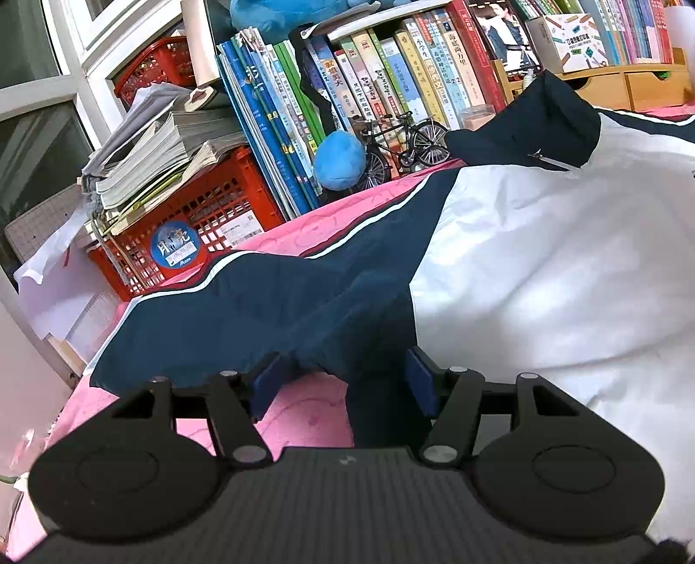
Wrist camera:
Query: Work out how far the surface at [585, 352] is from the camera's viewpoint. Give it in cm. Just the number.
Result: 11
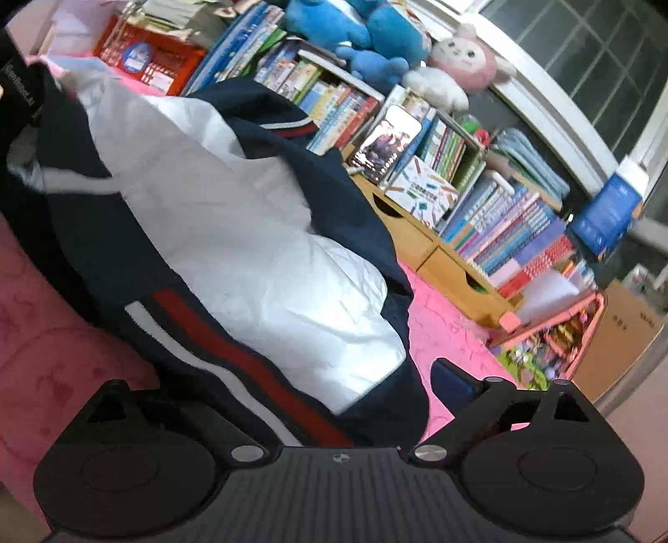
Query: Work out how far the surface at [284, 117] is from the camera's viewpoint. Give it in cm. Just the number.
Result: 48
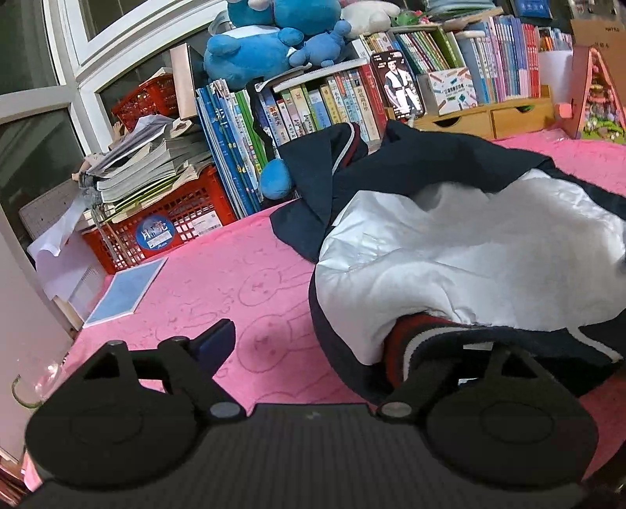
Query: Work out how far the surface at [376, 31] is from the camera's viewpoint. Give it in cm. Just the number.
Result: 49
